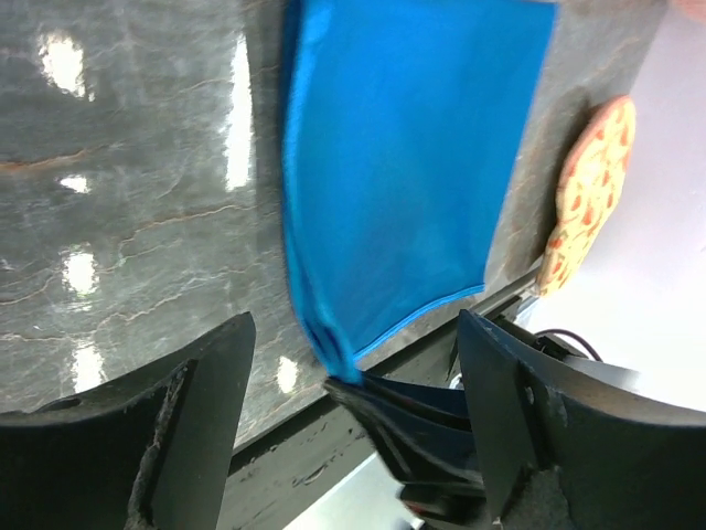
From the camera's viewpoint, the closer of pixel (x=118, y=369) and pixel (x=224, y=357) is pixel (x=224, y=357).
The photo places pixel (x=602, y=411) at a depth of 7.0 centimeters.
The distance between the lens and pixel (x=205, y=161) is 16.6 centimeters.
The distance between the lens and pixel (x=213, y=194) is 17.6 centimeters.
